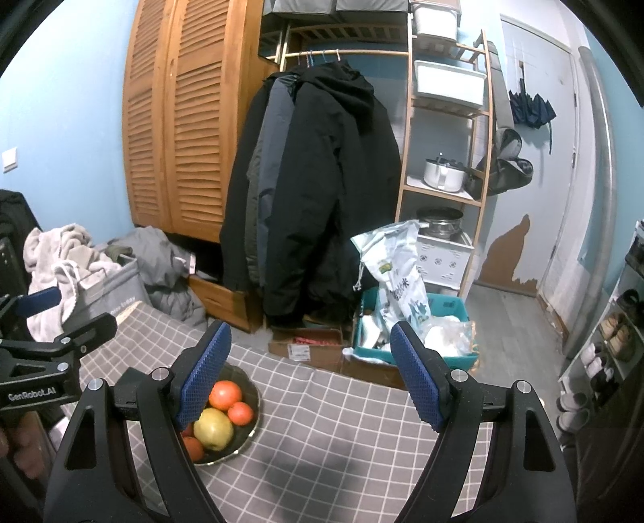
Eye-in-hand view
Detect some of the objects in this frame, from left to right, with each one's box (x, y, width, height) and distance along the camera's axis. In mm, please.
1. gray storage basket: [63, 256, 88, 76]; 547 mm
2. wooden wardrobe: [123, 0, 155, 330]; 608 mm
3. dark fruit bowl: [194, 362, 68, 103]; 329 mm
4. black jacket: [220, 73, 65, 218]; 786 mm
5. black jacket: [264, 61, 137, 255]; 632 mm
6. cardboard box: [268, 328, 75, 44]; 831 mm
7. cardboard box: [341, 358, 66, 32]; 601 mm
8. white plastic bag: [351, 220, 79, 120]; 615 mm
9. teal plastic basket: [353, 288, 126, 83]; 750 mm
10. white storage bin: [414, 60, 73, 49]; 497 mm
11. white storage bin: [417, 232, 57, 58]; 746 mm
12. white rice cooker: [424, 155, 42, 38]; 693 mm
13. white plastic bag: [424, 316, 51, 41]; 583 mm

